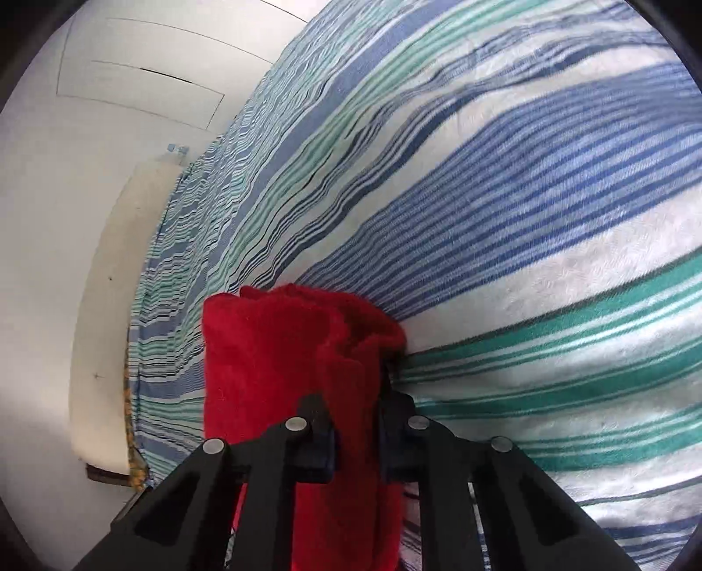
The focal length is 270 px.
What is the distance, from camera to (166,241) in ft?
3.03

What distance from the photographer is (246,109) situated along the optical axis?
0.86 m

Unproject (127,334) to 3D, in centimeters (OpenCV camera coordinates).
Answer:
(-91.8, 12.3, 81.5)

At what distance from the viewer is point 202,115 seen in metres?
1.43

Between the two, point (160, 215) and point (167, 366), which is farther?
point (160, 215)

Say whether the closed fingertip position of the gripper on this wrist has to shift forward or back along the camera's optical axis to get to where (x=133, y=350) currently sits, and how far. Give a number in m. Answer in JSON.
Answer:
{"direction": "forward", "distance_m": 0.639}

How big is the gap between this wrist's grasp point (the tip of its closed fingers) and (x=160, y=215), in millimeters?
1409

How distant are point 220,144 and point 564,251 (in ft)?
4.75

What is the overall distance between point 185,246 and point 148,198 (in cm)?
59.3

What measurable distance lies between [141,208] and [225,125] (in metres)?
1.07

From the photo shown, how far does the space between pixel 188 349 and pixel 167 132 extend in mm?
1819

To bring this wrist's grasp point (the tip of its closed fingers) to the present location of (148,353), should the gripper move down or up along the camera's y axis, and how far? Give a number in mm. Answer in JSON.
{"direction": "down", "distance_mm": 136}

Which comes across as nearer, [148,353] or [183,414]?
[183,414]

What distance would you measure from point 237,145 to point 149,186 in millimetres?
811

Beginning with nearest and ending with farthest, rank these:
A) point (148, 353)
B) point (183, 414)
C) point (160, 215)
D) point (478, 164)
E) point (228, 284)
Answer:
point (478, 164)
point (228, 284)
point (183, 414)
point (148, 353)
point (160, 215)

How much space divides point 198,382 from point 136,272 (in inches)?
32.44

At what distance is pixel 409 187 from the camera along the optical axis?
0.14 meters

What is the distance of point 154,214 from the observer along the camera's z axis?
1.03 metres

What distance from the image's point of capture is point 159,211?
104.9cm

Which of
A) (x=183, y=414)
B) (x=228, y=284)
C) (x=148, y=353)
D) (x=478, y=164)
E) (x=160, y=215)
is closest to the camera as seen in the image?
(x=478, y=164)

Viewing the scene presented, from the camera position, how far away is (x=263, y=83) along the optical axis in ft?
2.60

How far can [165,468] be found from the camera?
602 millimetres

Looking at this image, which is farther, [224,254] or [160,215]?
[160,215]

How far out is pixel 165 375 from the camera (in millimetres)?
678

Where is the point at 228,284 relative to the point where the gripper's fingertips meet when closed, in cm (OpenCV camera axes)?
(-20.3, -6.7, 27.9)

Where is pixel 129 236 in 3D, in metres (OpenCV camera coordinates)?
(-1.057, -0.319, 0.928)

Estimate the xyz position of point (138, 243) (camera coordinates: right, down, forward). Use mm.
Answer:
(-997, -280, 944)
